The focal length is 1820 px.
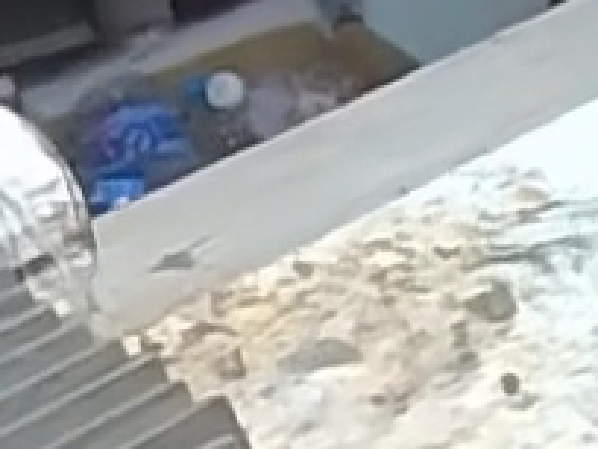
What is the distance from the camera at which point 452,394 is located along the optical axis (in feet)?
2.324

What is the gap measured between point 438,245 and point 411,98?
0.423ft

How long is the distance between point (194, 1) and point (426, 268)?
1.243m

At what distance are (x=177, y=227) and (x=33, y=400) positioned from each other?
23.4 cm

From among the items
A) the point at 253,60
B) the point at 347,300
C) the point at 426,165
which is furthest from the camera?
the point at 253,60

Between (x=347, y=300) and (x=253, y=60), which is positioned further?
(x=253, y=60)

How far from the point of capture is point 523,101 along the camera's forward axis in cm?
89.1

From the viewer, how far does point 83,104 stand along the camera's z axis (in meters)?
1.848

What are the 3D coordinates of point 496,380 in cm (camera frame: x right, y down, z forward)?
(7.7, 6.0, 71.2)

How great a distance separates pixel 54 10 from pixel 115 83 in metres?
0.167

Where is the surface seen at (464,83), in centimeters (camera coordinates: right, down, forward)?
(8.2, -7.0, 90.6)

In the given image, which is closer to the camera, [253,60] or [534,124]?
[534,124]

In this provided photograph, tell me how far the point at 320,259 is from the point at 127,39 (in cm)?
122.5

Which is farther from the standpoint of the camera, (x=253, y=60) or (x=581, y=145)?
(x=253, y=60)

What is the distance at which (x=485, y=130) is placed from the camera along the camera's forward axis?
0.878 m

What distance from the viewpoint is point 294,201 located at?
0.864 m

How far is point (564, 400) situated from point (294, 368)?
0.368 feet

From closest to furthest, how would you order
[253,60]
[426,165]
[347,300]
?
[347,300] → [426,165] → [253,60]

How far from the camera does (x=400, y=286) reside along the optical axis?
77.4cm

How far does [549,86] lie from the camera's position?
89.5 cm

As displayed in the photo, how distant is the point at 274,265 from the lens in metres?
0.801

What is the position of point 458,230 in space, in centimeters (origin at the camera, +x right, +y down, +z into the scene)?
(7.0, 0.3, 80.6)

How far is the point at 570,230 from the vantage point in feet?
2.608
